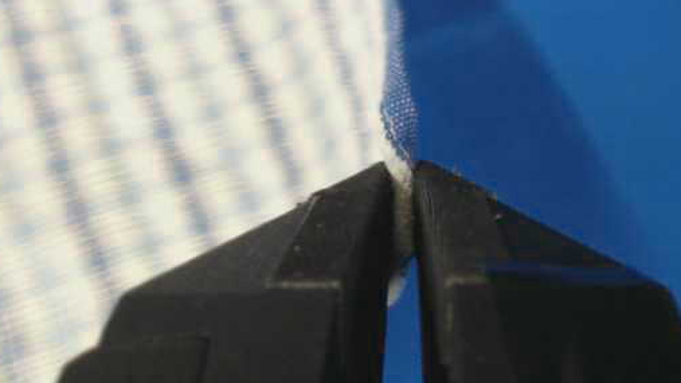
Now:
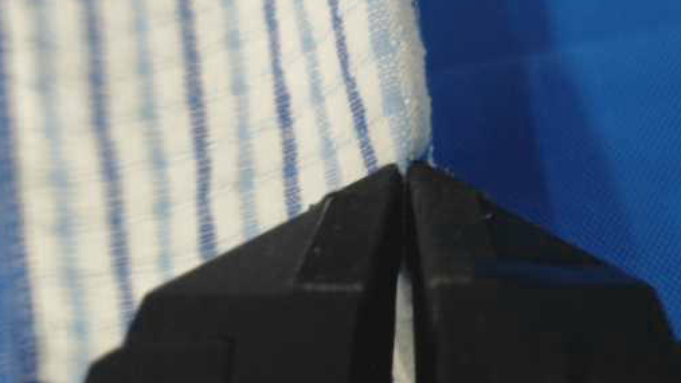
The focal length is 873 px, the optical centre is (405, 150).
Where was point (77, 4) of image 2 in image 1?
out of view
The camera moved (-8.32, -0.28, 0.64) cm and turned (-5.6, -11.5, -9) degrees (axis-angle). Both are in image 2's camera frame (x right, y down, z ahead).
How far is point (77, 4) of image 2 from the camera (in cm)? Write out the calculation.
Match in image 1: out of view, so can't triangulate
Depth by eye: about 23.3 cm
